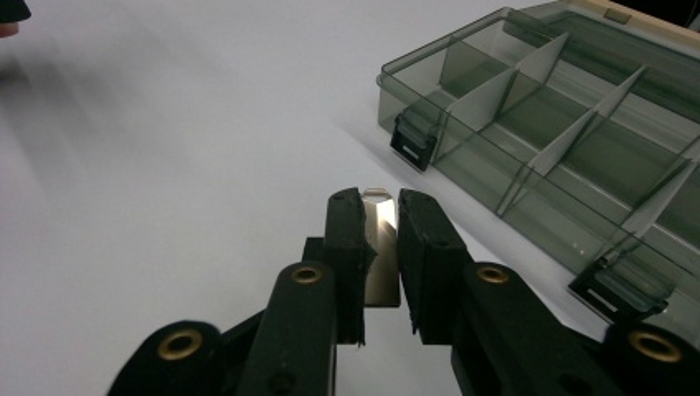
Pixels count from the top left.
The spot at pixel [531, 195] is 29 millimeters above the table.
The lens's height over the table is 156 millimeters.
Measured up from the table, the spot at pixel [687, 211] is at 17 millimeters.
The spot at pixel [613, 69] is 34 millimeters above the table.
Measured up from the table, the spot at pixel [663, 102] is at 27 millimeters.
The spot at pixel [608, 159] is 21 millimeters above the table.
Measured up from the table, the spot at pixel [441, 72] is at 16 millimeters.
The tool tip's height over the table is 62 millimeters.
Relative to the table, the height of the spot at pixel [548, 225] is 19 millimeters.
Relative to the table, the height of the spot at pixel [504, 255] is 0 millimeters.
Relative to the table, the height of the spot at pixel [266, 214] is 0 millimeters.
